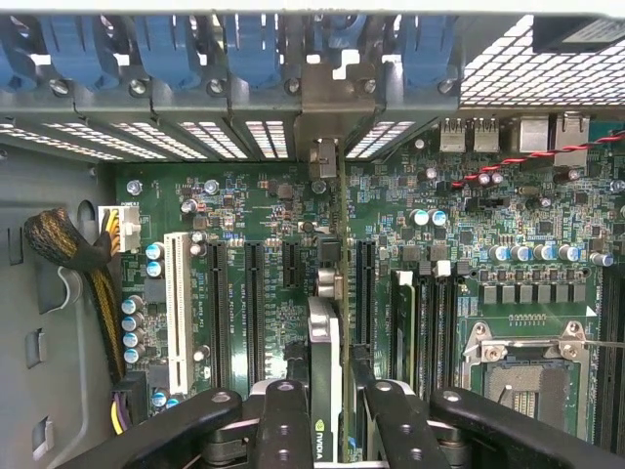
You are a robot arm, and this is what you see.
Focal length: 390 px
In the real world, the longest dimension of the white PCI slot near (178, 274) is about 9 cm.
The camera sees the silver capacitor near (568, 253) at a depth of 21 cm.
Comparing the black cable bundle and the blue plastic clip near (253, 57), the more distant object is the black cable bundle.
